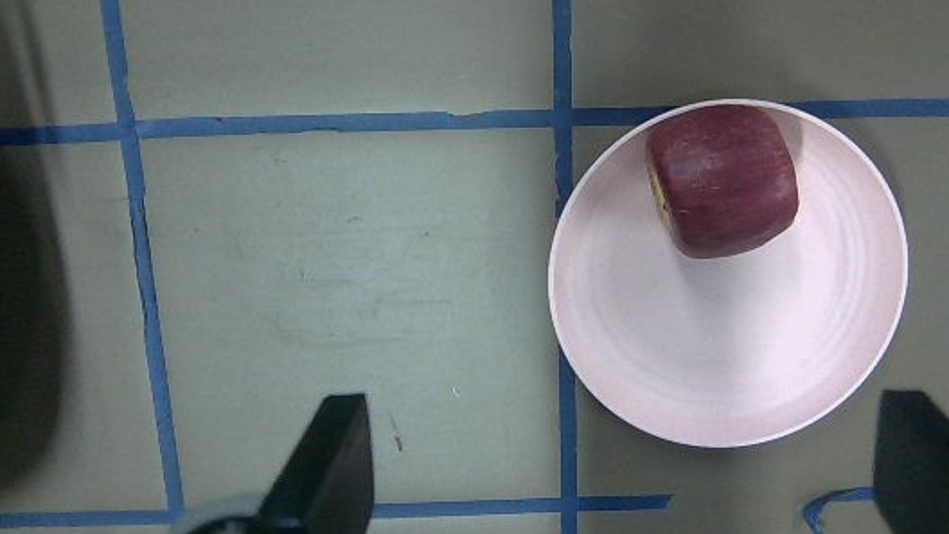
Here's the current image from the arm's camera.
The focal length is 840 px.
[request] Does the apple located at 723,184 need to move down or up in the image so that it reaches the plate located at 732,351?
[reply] down
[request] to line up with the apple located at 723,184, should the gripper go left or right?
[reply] right
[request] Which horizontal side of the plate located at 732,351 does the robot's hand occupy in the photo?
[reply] left
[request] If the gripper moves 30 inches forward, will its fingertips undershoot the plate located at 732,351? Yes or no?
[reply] no
